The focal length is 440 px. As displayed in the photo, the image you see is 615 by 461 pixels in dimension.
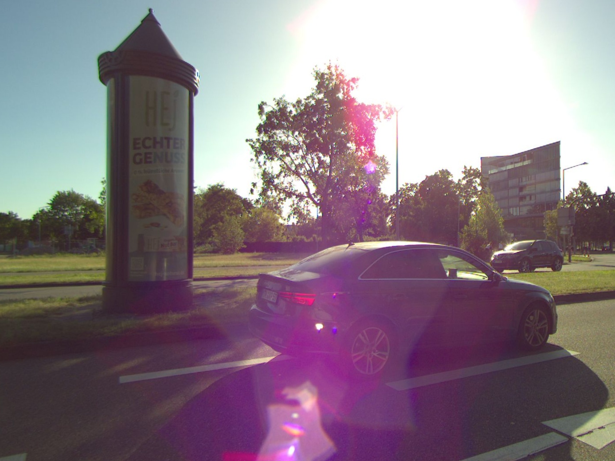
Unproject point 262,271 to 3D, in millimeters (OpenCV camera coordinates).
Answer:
(-420, 375, 4244)

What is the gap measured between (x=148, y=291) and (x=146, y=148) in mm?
2363

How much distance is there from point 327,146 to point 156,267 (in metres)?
17.5

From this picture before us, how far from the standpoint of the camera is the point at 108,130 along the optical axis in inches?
316

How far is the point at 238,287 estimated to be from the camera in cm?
404

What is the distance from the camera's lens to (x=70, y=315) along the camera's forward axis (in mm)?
7142

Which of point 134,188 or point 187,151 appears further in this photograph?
point 187,151

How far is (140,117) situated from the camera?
7.87 meters

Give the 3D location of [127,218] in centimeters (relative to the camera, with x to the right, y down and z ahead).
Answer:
(-304, -20, 783)

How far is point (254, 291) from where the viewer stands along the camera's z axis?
411 centimetres

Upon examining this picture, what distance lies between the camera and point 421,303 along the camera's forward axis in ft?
15.8

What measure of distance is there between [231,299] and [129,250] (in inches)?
179

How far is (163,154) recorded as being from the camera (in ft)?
26.3

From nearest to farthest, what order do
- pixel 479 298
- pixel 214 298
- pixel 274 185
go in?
pixel 214 298
pixel 479 298
pixel 274 185

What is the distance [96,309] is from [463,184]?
76728mm

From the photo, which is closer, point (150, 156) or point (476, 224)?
point (150, 156)

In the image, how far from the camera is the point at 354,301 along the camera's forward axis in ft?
14.4

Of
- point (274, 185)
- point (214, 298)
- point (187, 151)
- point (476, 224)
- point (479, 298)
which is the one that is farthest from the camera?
point (476, 224)

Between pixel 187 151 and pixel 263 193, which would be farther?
pixel 263 193

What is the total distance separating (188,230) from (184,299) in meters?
4.50

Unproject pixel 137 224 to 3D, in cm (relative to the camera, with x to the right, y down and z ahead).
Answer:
(-288, -9, 783)

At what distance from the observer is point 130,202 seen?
784 cm

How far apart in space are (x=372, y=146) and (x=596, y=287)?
1541 centimetres
